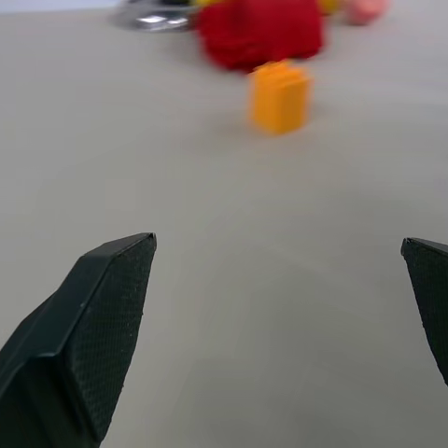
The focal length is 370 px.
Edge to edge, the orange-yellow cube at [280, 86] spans 4.1 cm.
